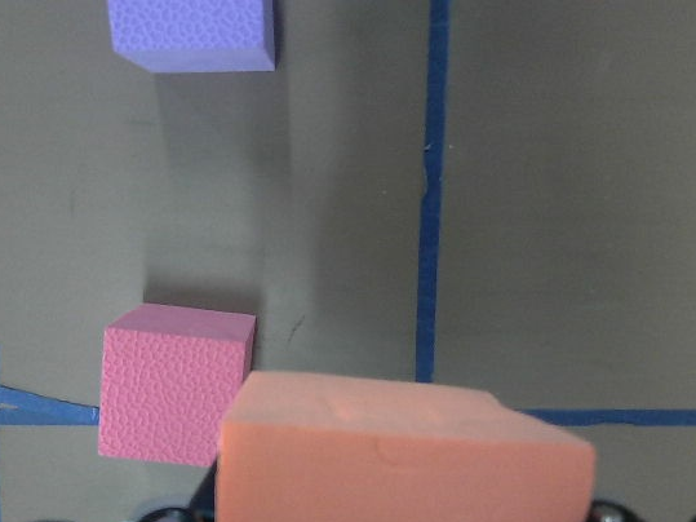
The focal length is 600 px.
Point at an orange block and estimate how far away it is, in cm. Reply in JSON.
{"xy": [380, 500], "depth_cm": 9.0}
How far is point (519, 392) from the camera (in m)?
0.33
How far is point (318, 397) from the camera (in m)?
0.11
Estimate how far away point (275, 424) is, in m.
0.09
